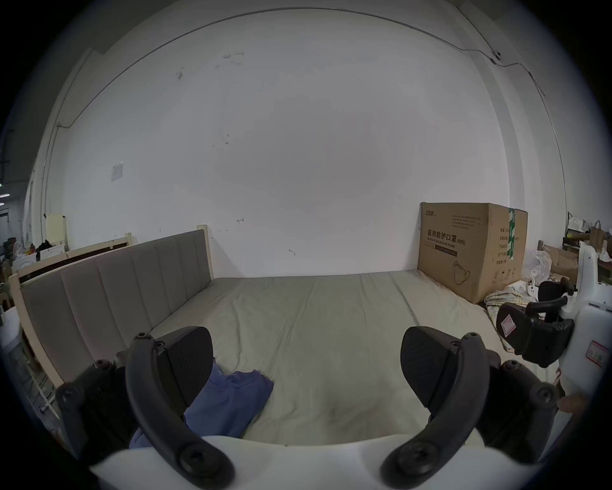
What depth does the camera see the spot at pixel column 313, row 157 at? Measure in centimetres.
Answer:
Roughly 105.0 centimeters from the viewpoint.
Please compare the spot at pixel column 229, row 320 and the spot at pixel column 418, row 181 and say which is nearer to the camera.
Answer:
The spot at pixel column 229, row 320 is closest.
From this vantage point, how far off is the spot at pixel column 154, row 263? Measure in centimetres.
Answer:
The spot at pixel column 154, row 263 sits about 60.4 centimeters away.
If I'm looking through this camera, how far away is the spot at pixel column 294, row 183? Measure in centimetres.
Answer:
108.2 centimeters.
